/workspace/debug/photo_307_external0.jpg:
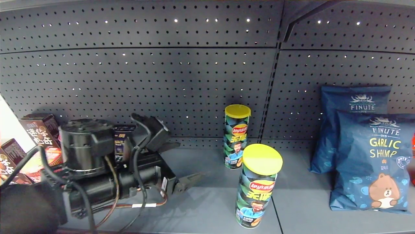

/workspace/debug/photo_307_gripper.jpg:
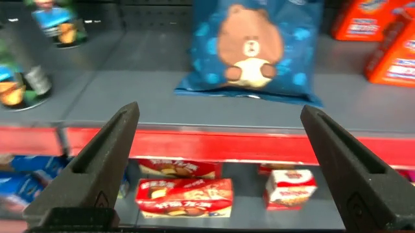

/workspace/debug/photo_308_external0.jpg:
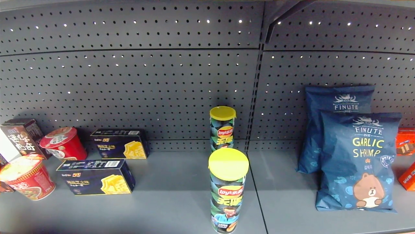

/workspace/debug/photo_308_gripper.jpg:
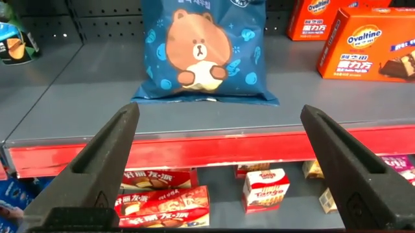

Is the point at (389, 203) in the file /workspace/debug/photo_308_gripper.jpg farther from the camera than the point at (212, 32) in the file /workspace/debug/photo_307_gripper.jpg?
No
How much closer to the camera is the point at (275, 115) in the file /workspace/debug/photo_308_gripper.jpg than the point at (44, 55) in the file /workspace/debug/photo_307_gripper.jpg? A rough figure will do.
12 cm
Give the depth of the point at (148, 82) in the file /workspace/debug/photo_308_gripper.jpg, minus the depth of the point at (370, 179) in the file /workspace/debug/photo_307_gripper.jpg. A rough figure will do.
22 cm
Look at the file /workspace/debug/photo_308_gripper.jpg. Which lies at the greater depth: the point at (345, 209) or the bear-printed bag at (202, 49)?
The bear-printed bag at (202, 49)
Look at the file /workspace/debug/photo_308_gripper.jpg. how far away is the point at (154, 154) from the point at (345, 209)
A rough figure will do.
21 cm
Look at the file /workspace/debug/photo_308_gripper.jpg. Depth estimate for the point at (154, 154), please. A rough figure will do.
26 cm
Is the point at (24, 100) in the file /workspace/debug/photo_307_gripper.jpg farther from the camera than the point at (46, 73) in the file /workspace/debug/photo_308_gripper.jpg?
No
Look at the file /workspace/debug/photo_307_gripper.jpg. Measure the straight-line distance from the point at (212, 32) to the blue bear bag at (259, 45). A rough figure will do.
6 cm
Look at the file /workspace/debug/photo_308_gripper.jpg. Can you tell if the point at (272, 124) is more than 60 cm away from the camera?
No
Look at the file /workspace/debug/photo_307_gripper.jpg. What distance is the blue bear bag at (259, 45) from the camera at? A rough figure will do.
25 cm
